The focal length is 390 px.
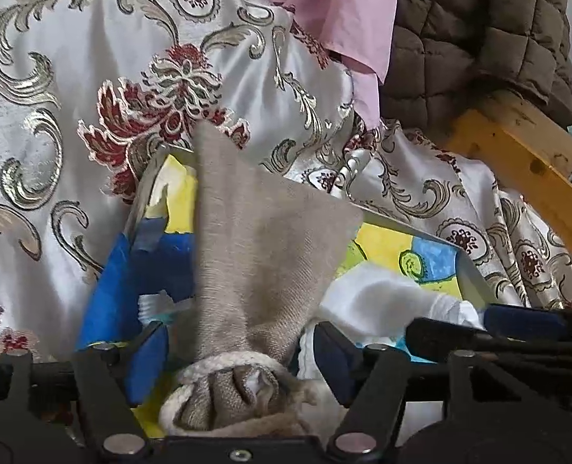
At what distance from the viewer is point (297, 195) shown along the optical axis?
184 millimetres

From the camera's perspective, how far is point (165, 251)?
218 mm

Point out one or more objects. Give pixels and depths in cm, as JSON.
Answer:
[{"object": "beige drawstring cloth pouch", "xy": [257, 241], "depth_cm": 16.1}]

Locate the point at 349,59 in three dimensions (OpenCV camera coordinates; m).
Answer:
(0.103, -0.265, 0.565)

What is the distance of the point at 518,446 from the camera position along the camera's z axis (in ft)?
0.170

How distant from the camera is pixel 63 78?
0.244 metres

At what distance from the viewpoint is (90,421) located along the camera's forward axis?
60 millimetres

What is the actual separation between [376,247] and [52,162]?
294 mm

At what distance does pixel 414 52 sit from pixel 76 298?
62.6 centimetres

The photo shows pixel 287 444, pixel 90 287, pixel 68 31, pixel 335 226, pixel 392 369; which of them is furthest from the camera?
pixel 68 31

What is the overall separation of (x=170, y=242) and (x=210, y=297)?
10.6 centimetres

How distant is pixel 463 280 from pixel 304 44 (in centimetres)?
33.4

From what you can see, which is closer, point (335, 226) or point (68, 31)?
point (335, 226)

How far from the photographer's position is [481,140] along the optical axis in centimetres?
61.7

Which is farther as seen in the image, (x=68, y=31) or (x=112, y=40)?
(x=112, y=40)

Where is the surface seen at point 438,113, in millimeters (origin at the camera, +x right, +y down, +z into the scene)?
(272, -207, 638)

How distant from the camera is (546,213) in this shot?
52.7 cm

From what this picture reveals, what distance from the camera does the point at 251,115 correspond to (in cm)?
37.6
